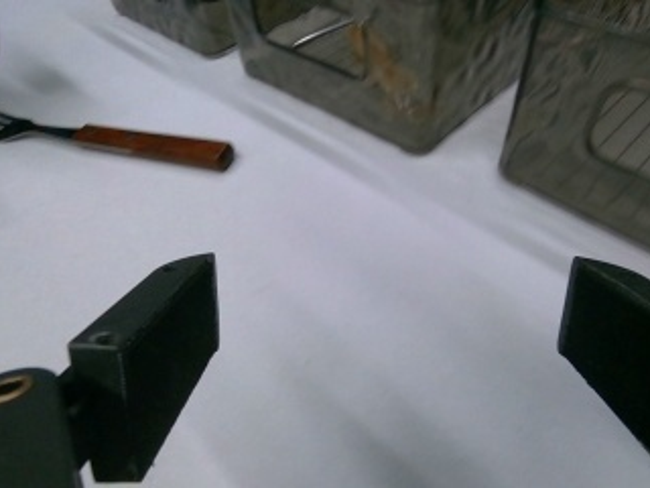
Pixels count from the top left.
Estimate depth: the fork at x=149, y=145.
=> Roughly 24.1 centimeters from the viewpoint.
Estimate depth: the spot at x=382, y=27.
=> Roughly 18.6 centimeters from the viewpoint.
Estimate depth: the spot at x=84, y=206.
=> Roughly 22.8 centimeters from the viewpoint.
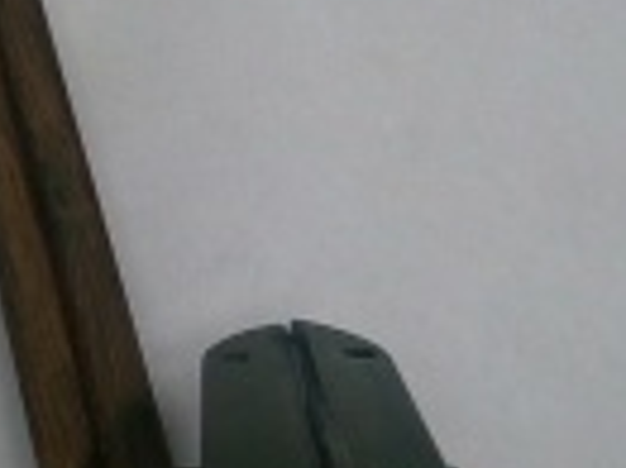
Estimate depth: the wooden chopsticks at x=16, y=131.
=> Roughly 12.1 centimeters from the viewpoint.
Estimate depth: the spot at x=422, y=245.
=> Roughly 12.8 centimeters from the viewpoint.
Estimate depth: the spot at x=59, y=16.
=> Roughly 13.2 centimeters from the viewpoint.
